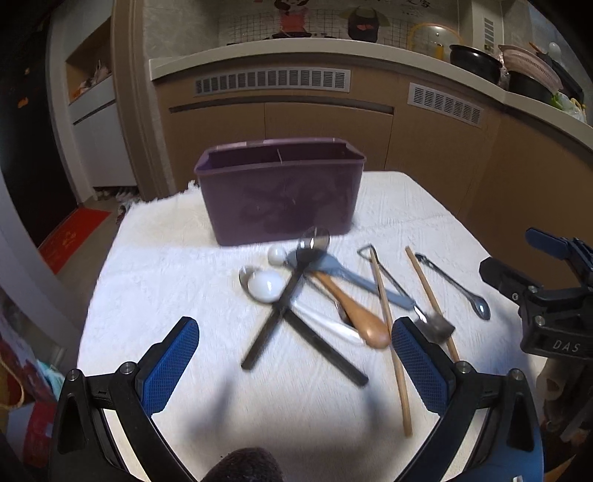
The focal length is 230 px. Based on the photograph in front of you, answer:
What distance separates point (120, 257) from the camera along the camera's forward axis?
10.45 inches

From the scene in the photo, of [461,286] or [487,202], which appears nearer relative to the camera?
[461,286]

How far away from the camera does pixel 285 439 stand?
131mm

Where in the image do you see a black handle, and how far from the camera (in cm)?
(315,345), 19.0 cm

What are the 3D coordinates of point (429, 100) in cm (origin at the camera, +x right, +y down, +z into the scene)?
(43.8, -49.4, 52.5)

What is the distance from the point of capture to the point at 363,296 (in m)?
0.231

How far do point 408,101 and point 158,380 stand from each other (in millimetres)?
839

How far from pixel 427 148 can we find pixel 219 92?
2.572ft

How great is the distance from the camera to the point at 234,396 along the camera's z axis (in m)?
0.155

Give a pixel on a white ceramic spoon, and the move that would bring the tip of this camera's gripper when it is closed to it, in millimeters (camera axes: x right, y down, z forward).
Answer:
(264, 284), offset (-31, -1, 100)

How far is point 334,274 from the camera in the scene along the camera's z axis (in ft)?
0.818

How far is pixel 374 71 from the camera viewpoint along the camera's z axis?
51.8cm

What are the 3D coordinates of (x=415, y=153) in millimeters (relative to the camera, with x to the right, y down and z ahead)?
(422, -347, 671)

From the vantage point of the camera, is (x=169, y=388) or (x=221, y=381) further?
(x=221, y=381)

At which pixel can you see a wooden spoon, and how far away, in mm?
(352, 312), 210 mm

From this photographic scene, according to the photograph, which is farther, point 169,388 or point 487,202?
point 487,202

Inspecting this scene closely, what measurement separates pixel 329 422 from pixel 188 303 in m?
0.179

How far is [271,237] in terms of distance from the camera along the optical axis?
0.283 meters

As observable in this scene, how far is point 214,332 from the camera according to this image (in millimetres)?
198

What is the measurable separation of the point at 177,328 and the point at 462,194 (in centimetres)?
98.0
